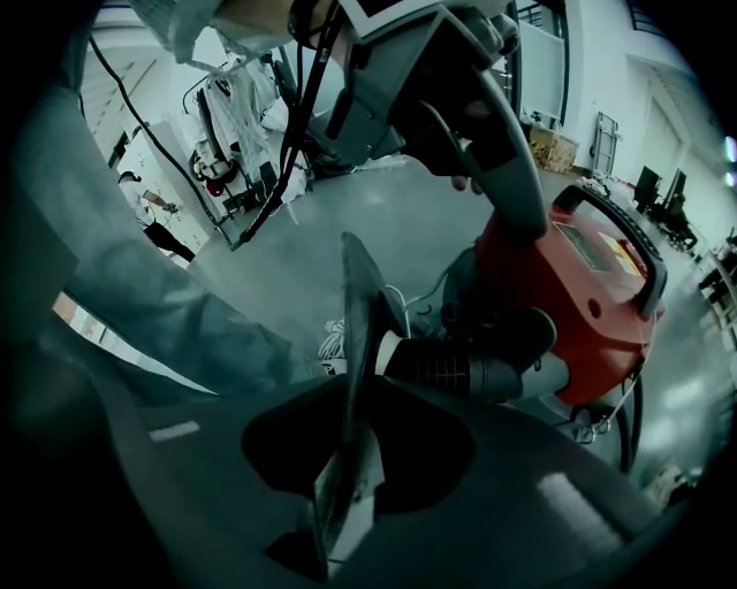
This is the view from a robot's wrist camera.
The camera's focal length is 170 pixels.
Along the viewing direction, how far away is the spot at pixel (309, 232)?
103.8 centimetres
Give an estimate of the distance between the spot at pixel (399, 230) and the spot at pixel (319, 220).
56.9 centimetres
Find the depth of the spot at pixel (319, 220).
111.6 centimetres
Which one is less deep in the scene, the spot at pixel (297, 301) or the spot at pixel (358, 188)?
The spot at pixel (297, 301)
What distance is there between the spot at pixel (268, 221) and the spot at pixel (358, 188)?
81.6 centimetres
